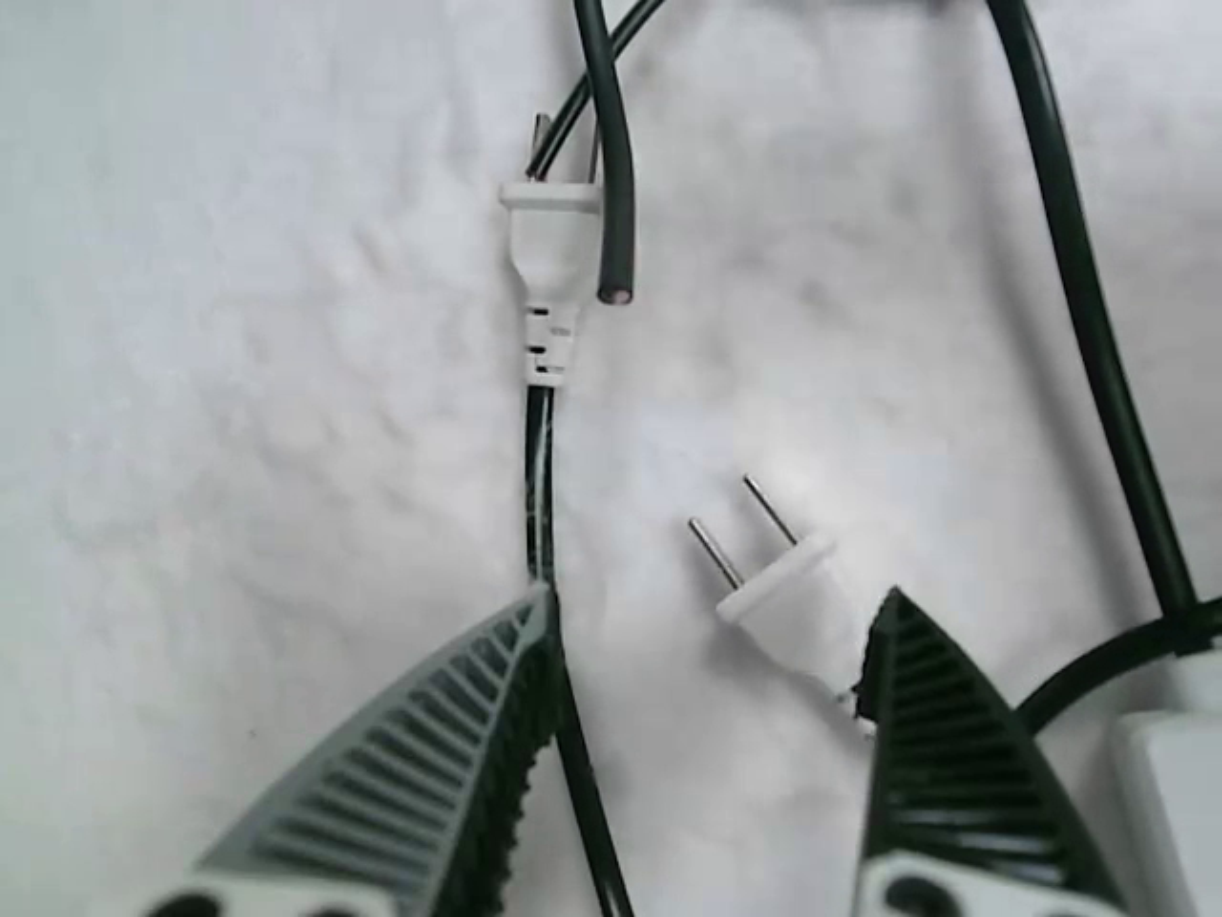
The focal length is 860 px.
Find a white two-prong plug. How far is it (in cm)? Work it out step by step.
Pixel: (804, 610)
Edges: (753, 640), (834, 541)
Apparent size = sqrt((834 - 753)**2 + (640 - 541)**2) = 128 px
True size ~ 2.2 cm
Depth = focal length * true size / apparent size = 860 * 2.2 / 128 = 14.8 cm
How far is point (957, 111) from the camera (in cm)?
15.0
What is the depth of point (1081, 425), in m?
0.14
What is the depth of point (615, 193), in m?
0.14
